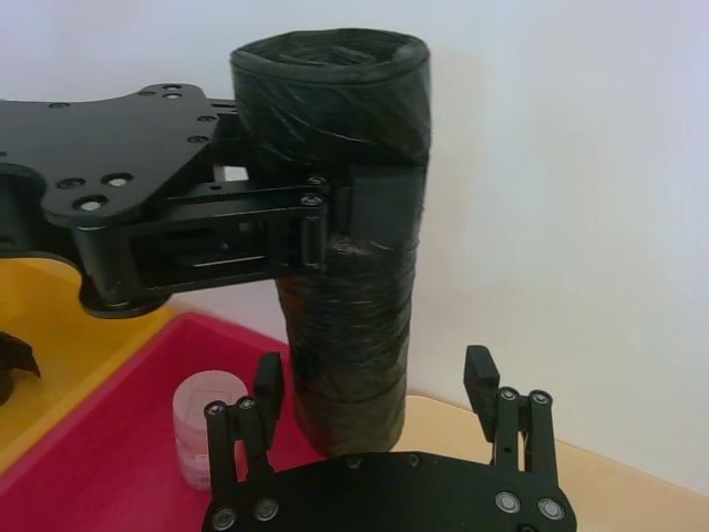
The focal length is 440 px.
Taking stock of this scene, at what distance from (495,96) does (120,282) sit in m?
0.217

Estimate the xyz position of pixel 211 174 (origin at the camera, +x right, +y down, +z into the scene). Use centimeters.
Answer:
(-3.5, -2.3, 10.8)

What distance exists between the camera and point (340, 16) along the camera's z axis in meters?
0.245

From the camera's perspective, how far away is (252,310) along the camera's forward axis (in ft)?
1.225

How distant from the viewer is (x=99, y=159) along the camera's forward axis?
9.3cm

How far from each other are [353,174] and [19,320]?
0.453 metres

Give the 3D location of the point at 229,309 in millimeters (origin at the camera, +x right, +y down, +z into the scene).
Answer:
(-106, 38, 381)

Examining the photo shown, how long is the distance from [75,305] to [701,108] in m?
0.478

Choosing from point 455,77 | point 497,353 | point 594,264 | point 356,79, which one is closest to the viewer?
point 356,79

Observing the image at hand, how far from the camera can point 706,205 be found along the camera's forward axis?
0.236m

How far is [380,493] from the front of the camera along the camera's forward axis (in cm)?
10.2

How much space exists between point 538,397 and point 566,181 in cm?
15.2

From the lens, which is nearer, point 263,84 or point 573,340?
point 263,84

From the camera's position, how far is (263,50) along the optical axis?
10.2 centimetres

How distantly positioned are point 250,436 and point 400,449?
0.850 feet

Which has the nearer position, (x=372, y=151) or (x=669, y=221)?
(x=372, y=151)

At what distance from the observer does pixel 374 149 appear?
10.1 centimetres

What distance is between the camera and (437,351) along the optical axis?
13.26 inches

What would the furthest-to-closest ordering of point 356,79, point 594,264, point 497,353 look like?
point 497,353, point 594,264, point 356,79

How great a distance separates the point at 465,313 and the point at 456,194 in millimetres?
90

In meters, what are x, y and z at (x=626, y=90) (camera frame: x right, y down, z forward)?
(0.138, -0.089, 0.217)

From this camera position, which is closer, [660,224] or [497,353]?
[660,224]

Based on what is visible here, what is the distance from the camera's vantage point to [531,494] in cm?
10.3
